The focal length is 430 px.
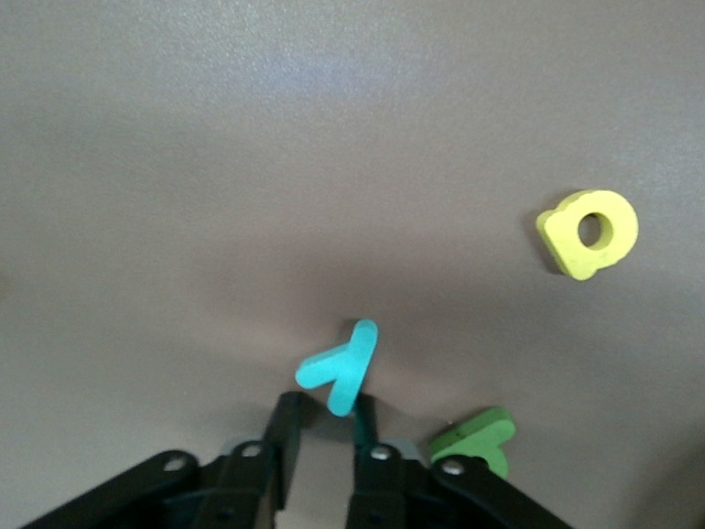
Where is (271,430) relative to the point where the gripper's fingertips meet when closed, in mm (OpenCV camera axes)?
(-15, -9, -32)

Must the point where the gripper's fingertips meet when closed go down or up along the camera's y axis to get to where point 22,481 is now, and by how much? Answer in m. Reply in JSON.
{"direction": "down", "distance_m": 0.029}

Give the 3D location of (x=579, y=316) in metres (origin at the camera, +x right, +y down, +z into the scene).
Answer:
(0.076, 0.017, 0.144)

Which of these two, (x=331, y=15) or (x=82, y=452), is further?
(x=82, y=452)

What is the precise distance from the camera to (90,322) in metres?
0.157

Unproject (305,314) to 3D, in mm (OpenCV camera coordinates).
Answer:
(-17, 17, 151)

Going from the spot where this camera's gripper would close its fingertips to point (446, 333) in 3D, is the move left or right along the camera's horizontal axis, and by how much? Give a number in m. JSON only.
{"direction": "right", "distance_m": 0.043}

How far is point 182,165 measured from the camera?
0.466ft

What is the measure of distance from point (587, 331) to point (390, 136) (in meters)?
0.094

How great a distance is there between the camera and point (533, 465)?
0.158 m

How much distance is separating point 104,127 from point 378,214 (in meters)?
0.096

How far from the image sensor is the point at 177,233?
147mm

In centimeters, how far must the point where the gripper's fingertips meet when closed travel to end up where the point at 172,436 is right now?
6.1

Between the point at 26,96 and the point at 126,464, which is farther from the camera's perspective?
the point at 126,464

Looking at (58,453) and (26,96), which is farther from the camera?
(58,453)

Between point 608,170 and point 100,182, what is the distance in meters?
0.167

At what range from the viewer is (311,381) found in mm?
147

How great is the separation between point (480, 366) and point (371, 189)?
0.073 meters

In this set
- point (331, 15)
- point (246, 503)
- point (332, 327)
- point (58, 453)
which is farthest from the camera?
point (58, 453)

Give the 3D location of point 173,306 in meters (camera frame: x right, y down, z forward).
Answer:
(-0.066, 0.015, 0.154)

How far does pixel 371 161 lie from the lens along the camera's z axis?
13.7 cm

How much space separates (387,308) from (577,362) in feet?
0.227

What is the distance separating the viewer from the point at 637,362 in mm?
146

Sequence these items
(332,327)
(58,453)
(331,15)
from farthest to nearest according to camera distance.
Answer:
(58,453)
(332,327)
(331,15)

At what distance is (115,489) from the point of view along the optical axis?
3.88 inches

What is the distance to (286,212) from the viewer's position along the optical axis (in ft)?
0.469

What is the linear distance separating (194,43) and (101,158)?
50mm
